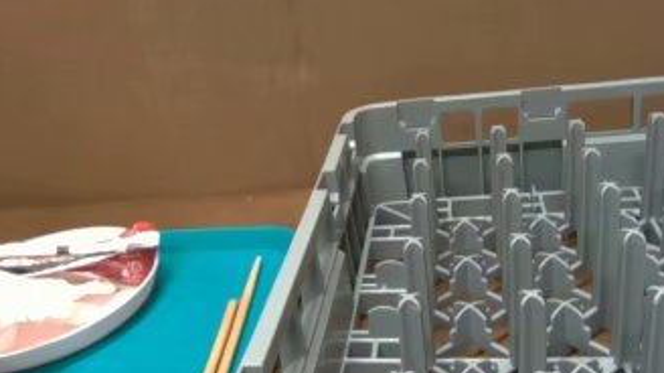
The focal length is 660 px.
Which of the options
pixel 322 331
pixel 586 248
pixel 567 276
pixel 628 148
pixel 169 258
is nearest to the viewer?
pixel 322 331

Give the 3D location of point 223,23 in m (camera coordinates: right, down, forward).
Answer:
(-0.099, -0.149, 0.605)

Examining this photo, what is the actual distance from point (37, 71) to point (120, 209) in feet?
0.530

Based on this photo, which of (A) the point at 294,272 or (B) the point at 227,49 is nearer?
(A) the point at 294,272

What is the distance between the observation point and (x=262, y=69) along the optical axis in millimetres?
617

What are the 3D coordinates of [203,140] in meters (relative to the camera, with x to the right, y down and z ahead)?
(-0.129, -0.045, 0.659)

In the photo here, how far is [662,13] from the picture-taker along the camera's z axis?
53.8 cm

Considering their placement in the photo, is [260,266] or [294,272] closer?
[294,272]

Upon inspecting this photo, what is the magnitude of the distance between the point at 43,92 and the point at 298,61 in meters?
0.273

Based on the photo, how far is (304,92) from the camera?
61.8 centimetres

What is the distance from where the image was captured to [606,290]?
0.382 m

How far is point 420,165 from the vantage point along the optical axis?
1.722 ft

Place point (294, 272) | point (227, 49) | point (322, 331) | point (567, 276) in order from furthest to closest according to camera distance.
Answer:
point (227, 49), point (567, 276), point (322, 331), point (294, 272)

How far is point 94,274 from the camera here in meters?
0.492

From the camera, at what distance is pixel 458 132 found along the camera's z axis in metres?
0.535

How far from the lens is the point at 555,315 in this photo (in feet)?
1.196

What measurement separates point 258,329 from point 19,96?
1.730 ft

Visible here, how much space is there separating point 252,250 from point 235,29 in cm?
20.7

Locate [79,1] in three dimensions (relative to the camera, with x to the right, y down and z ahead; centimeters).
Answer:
(-23.9, -17.5, 62.0)

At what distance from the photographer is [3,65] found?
0.666m

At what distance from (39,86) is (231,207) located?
239 millimetres

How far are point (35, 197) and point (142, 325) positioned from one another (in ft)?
1.125

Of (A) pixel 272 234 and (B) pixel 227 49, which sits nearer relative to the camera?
(A) pixel 272 234
